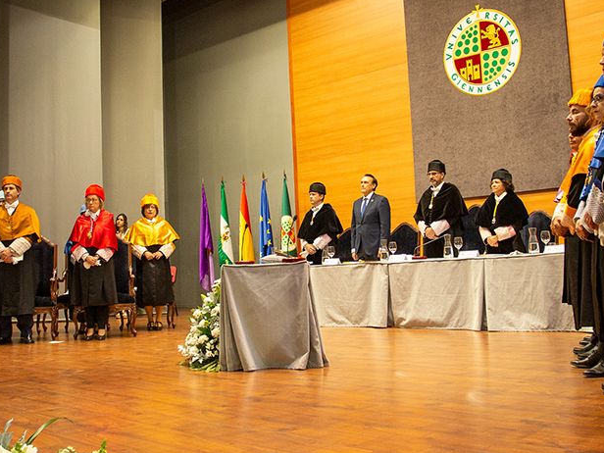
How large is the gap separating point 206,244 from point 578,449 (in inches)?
337

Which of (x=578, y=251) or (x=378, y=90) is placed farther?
(x=378, y=90)

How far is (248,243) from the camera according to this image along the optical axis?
32.1ft

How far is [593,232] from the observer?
113 inches

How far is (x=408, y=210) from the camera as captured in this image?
9.19 metres

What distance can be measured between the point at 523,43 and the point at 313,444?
21.4 feet

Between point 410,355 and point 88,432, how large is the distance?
243cm

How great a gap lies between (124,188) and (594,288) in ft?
28.5

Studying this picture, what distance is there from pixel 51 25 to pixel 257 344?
7134 mm

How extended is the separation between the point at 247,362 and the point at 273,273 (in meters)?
0.55

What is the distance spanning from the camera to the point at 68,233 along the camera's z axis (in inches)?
397

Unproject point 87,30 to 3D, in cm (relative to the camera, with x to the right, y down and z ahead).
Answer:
(-292, -268, 1027)

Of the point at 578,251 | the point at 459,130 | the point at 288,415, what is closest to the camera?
the point at 288,415

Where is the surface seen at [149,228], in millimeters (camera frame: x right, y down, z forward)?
(-1641, 18, 8204)

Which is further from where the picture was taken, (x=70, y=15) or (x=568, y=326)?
(x=70, y=15)

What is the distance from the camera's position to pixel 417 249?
806cm

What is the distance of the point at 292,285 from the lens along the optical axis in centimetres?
465

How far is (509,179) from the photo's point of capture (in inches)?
256

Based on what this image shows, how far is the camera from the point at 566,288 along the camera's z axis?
4428 millimetres

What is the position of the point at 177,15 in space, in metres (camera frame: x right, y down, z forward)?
(-2.03, -3.48, 12.34)

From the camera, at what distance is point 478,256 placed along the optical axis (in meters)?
6.14

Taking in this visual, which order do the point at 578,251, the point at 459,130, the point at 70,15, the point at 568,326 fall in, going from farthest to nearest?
the point at 70,15
the point at 459,130
the point at 568,326
the point at 578,251

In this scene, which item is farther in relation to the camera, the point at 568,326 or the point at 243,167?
the point at 243,167
